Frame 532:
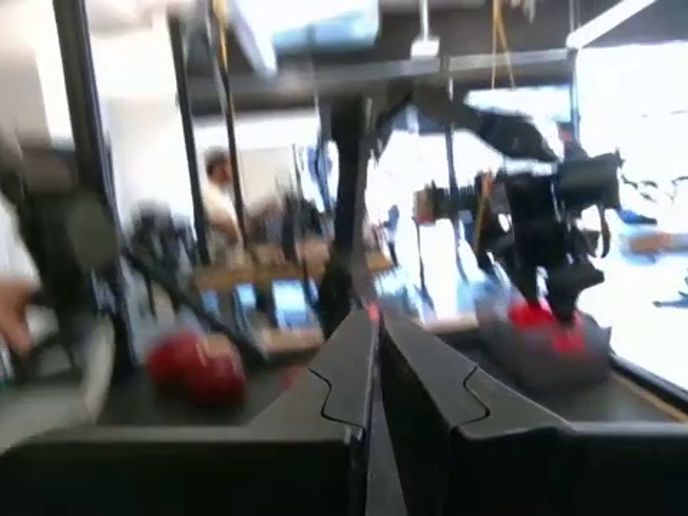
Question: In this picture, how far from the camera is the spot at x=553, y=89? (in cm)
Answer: 429

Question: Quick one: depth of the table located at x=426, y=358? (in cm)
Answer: 8

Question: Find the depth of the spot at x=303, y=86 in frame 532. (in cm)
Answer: 416

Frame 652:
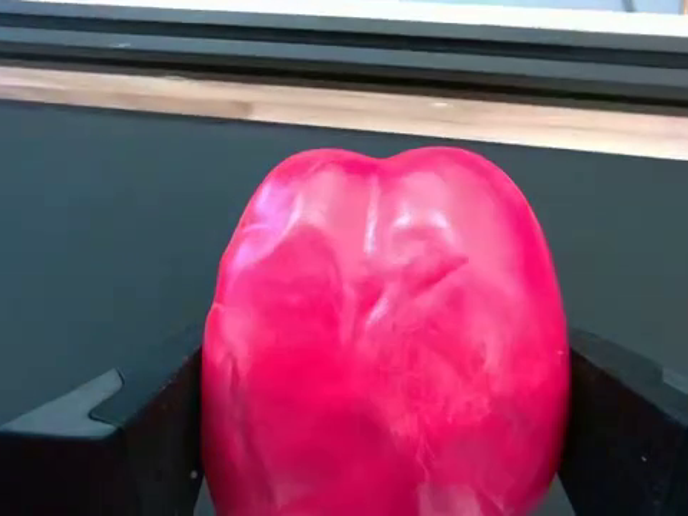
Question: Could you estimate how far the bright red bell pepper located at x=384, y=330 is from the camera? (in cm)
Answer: 7

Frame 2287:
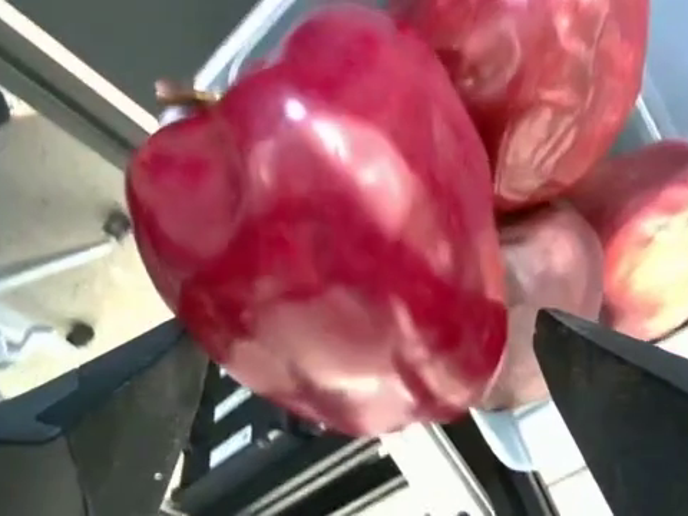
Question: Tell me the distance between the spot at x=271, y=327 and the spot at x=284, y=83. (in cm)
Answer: 4

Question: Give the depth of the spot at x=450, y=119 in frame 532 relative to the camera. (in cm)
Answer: 64

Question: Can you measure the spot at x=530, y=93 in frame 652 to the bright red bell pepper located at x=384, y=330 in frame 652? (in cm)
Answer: 15

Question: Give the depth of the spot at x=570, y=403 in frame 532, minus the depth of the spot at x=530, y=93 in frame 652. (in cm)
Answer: 39

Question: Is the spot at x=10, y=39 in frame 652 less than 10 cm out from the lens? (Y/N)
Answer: N

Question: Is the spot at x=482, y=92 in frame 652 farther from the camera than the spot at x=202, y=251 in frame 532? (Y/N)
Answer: N

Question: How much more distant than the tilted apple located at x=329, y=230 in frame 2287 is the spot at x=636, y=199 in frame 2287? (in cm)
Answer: 7

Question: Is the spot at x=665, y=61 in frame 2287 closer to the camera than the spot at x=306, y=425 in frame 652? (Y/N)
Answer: N

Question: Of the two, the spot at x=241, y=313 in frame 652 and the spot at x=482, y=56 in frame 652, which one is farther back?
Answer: spot at x=482, y=56 in frame 652

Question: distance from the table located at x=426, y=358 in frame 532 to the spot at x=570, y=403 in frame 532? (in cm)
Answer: 58

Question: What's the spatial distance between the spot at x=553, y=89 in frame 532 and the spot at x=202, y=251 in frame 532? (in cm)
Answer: 367

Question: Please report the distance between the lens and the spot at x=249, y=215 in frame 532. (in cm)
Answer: 232

